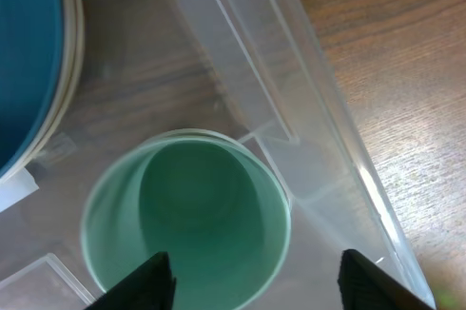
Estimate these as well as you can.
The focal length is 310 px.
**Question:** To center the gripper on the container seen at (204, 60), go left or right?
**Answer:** left

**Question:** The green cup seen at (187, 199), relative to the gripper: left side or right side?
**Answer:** left

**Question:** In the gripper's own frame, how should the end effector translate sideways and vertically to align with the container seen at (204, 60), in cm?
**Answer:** 3.8 centimeters to the left / 3.8 centimeters up

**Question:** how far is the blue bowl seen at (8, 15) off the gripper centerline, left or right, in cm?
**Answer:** 14.5 centimeters to the left

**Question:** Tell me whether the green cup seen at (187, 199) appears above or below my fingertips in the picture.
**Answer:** above

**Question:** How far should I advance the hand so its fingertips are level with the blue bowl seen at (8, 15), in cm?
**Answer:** 12.4 centimeters

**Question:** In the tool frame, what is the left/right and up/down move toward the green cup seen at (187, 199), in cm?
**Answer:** 5.1 centimeters to the left / 5.1 centimeters down

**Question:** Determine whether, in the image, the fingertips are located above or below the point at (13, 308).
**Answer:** above

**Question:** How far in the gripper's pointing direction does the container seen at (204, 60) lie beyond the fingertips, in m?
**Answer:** 0.153 meters

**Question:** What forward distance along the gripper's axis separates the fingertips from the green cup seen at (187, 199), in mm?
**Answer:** 113 millimeters

